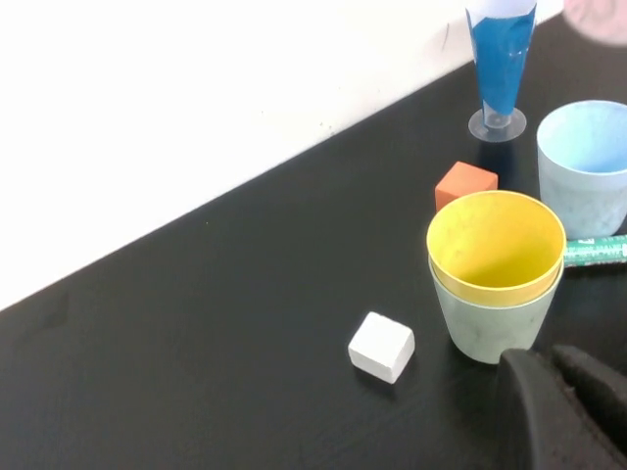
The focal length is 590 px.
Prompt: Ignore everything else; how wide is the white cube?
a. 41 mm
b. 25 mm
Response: a

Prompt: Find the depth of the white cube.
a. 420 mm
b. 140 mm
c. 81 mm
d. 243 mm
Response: a

